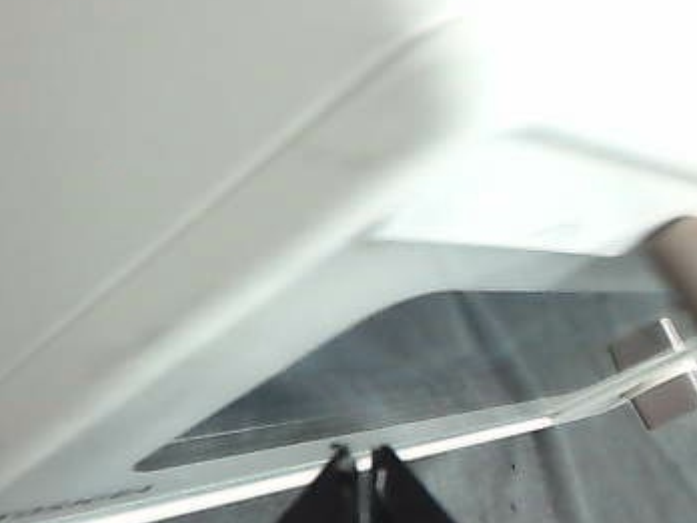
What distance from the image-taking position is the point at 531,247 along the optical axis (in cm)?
14.4

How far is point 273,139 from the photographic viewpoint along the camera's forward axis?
0.11 meters

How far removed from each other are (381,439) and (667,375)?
0.16m

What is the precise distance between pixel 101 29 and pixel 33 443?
0.07m

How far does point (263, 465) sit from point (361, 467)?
16.4cm

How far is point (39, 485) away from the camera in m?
0.17

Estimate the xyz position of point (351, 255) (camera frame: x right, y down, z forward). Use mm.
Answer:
(0, -1, 118)

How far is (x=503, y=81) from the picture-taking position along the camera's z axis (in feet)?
0.31

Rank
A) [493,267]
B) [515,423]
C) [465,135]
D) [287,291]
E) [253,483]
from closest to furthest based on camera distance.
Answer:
[465,135]
[287,291]
[493,267]
[253,483]
[515,423]

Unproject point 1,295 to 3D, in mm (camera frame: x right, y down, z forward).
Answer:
(-56, 5, 148)

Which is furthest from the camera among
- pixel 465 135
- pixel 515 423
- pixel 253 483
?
pixel 515 423

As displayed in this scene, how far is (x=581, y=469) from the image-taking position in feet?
1.59

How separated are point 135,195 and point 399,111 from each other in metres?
0.04

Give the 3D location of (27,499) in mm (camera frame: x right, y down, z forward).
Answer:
(-62, 46, 179)

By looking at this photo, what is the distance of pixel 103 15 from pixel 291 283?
4.9cm

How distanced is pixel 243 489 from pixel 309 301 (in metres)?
0.17

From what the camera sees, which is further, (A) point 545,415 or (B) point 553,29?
(A) point 545,415

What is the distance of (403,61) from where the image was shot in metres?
0.10

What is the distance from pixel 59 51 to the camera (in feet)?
0.46

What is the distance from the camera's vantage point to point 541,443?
471mm

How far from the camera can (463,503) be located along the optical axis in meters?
0.40

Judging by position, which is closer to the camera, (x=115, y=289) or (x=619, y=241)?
(x=115, y=289)

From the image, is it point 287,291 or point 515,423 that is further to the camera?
point 515,423
